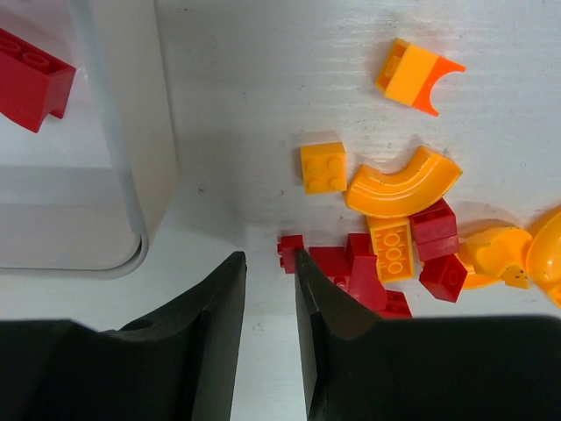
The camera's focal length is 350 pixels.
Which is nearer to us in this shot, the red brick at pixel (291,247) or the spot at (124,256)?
the spot at (124,256)

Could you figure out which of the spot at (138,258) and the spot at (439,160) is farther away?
the spot at (439,160)

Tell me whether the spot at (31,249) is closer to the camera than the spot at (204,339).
no

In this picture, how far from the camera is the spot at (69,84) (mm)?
112 mm

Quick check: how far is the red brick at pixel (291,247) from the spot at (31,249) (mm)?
96 mm

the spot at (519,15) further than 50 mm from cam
yes

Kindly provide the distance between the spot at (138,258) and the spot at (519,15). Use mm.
139 mm

